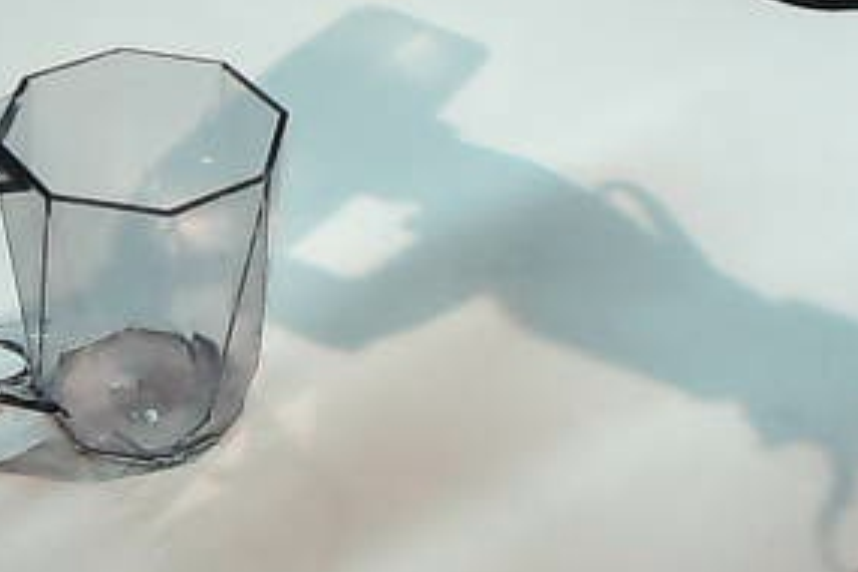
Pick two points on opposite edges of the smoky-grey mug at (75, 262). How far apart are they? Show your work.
Actual size ≈ 11.2 cm
Endpoints: (56, 426), (101, 52)
Apparent size = √((101 − 56)² + (426 − 52)²) = 377 px
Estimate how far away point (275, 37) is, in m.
0.616
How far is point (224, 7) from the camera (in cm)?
63.3
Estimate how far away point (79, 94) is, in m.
0.391
